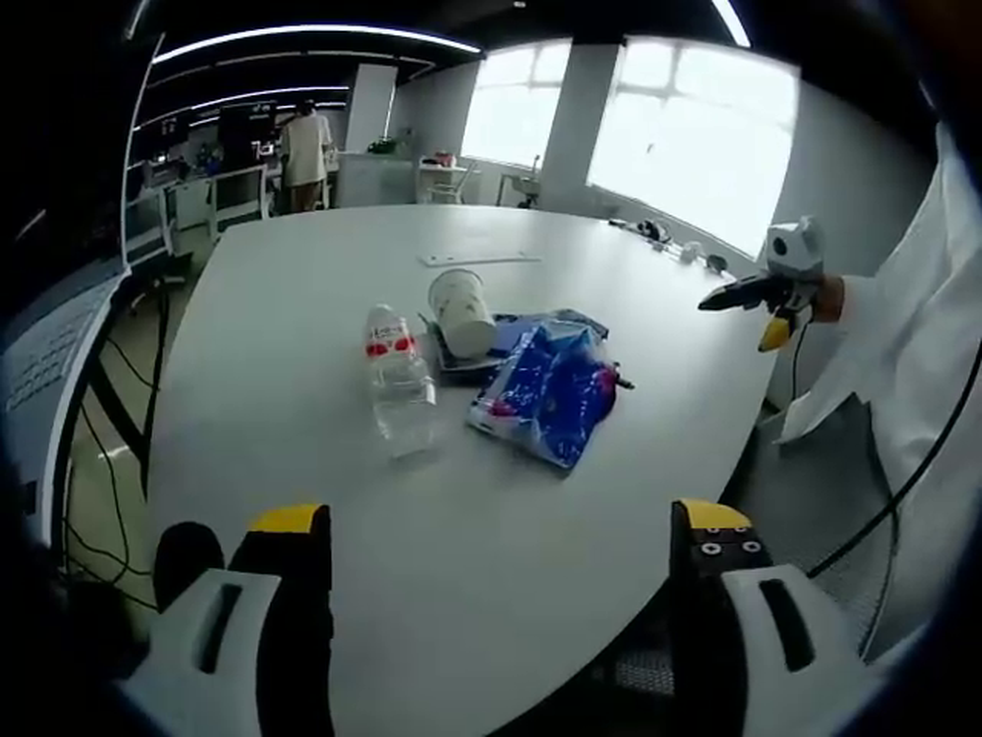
Q1. For which would a laser rangefinder at the camera measure a shorter light flight time: the standing person at pixel (307,146) or the thin white strip at pixel (484,258)?
A: the thin white strip
B: the standing person
A1. A

Q2. If a scanner swept across the photo starting from its left edge, which would it reach first, the thin white strip at pixel (484,258) or the standing person at pixel (307,146)?
A: the standing person
B: the thin white strip
A2. A

Q3. Looking at this photo, which side of the white paper cup at pixel (462,315) holds the standing person at pixel (307,146), right or left?
A: left
B: right
A3. A

